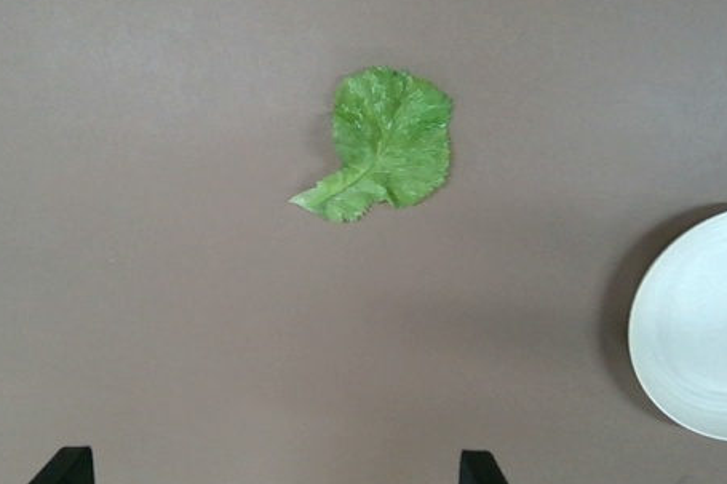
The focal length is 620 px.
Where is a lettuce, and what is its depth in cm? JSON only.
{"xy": [390, 123], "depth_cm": 57.6}
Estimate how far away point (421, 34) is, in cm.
56.7
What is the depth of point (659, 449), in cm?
62.2
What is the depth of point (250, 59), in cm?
58.5
